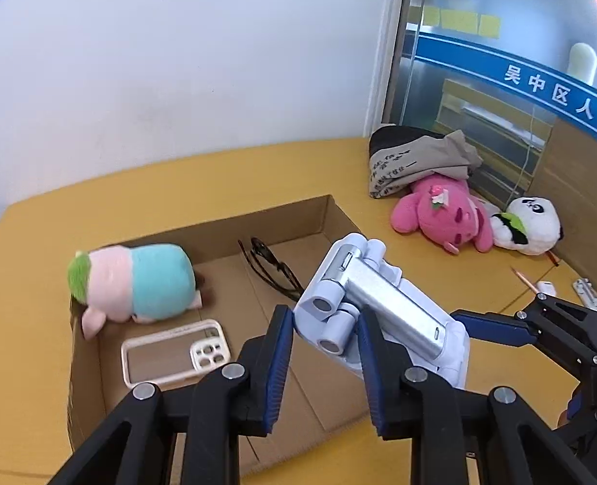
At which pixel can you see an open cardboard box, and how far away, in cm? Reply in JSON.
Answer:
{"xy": [270, 444], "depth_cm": 27.4}

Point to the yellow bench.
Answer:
(23, 367)

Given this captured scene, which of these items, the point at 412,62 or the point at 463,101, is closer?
the point at 463,101

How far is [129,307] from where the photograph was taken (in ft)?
1.110

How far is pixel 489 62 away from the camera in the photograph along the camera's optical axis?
0.603 m

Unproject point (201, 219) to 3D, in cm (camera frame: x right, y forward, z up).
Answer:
(-19.9, 58.9, 4.6)

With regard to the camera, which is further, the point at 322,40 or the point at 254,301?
the point at 322,40

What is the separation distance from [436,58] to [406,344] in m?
1.008

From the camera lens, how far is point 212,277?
460 millimetres

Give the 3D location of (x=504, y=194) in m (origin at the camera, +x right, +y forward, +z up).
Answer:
(0.600, 0.712, 0.141)

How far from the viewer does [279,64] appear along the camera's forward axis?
764 mm

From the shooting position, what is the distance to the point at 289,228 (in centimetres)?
52.1

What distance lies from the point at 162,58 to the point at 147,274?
619mm

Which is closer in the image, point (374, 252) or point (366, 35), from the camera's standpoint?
point (374, 252)

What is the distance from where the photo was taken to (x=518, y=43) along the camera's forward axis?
49.5 centimetres

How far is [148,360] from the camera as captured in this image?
13.22 inches

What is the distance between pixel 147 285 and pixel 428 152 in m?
0.609

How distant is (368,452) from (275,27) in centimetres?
95.3

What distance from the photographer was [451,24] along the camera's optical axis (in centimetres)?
66.2
